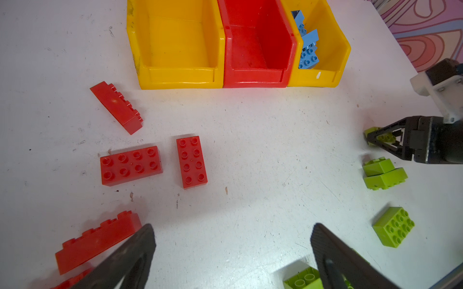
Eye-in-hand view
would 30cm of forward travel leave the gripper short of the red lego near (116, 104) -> no
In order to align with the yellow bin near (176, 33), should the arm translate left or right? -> left
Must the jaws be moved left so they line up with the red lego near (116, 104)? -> yes
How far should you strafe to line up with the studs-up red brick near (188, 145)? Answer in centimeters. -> left 5.9cm
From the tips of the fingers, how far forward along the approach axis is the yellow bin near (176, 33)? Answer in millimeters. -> 295mm
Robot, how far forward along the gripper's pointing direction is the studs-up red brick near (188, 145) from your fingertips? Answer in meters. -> 0.140m
